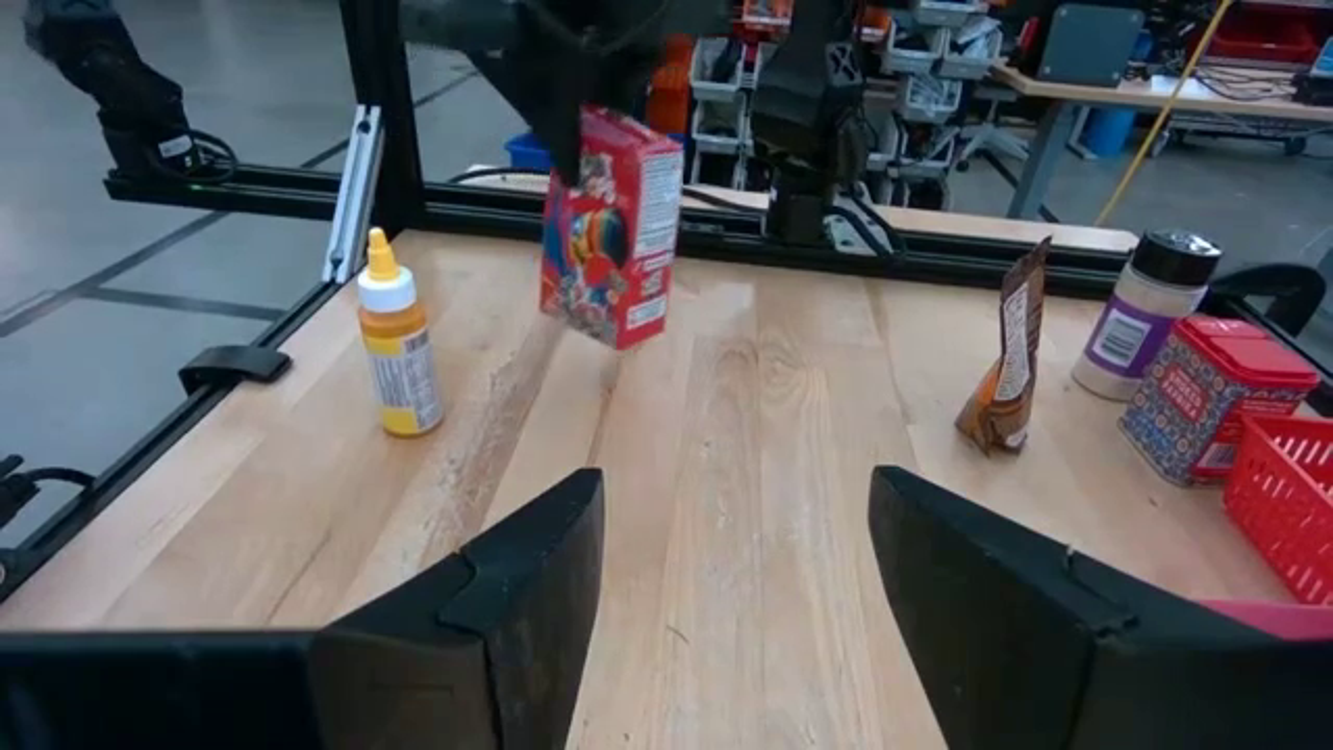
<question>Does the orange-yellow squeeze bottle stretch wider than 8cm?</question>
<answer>no</answer>
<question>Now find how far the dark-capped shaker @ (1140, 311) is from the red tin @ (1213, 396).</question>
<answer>approx. 8.2cm</answer>
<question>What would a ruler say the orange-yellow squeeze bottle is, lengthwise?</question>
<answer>approx. 11.9cm</answer>
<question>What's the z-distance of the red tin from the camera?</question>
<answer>approx. 37.1cm</answer>
